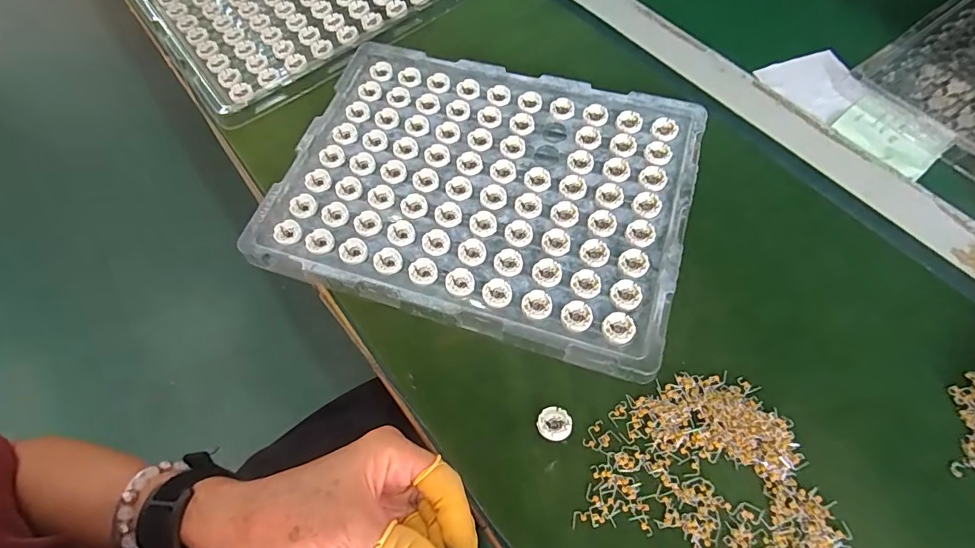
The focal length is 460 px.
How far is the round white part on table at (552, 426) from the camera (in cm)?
31.5
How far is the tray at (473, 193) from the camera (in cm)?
39.6
